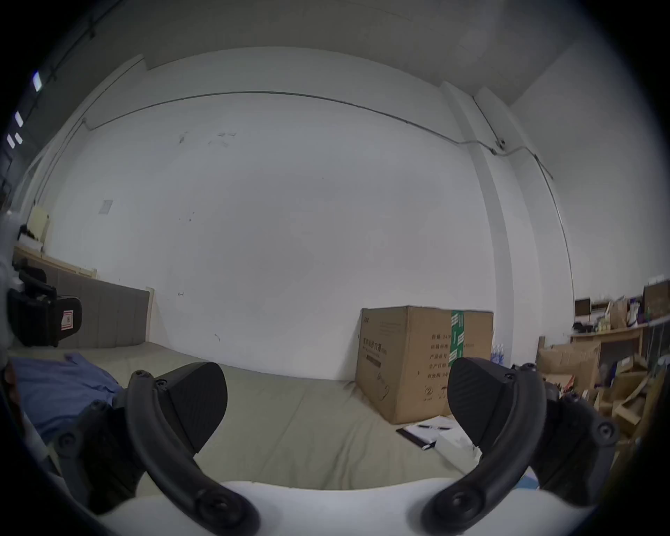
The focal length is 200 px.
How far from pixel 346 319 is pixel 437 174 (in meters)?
1.716

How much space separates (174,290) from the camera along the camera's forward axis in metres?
1.090

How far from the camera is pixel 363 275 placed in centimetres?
135.6

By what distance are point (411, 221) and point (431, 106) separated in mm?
2395

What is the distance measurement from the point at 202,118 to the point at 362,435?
2789 mm

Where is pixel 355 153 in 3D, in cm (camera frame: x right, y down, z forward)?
(19.0, -103.9, 159.7)

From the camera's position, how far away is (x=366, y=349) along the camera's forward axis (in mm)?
1090

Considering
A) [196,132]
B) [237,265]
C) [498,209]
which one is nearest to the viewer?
[237,265]

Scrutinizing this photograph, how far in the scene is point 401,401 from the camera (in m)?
0.628

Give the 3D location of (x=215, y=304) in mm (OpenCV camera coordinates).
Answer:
(-776, 235, 1136)

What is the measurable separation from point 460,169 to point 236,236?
2.469 metres

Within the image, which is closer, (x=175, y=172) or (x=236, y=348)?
(x=236, y=348)

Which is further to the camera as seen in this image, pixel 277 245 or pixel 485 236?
pixel 485 236

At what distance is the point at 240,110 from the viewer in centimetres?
151.0

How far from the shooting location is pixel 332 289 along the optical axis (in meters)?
1.298

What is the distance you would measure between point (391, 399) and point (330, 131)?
6.882ft

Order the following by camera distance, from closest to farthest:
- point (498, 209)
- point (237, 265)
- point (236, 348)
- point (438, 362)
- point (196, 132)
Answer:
point (438, 362), point (236, 348), point (237, 265), point (196, 132), point (498, 209)

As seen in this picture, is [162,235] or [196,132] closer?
[162,235]

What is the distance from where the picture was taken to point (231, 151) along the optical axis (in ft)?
4.567

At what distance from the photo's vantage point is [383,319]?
93.6 cm

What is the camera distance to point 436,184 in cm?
171.0

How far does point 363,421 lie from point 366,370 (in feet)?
1.241

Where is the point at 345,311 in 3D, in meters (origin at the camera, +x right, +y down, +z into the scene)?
(0.070, 0.283, 1.283)
